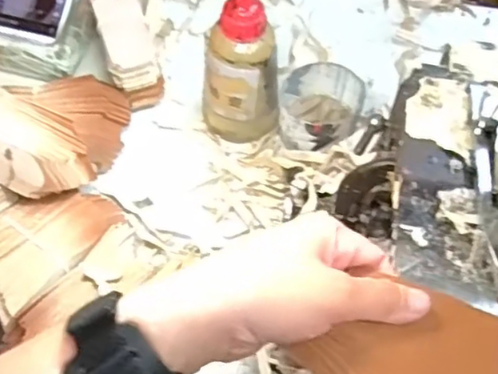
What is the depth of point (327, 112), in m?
0.499
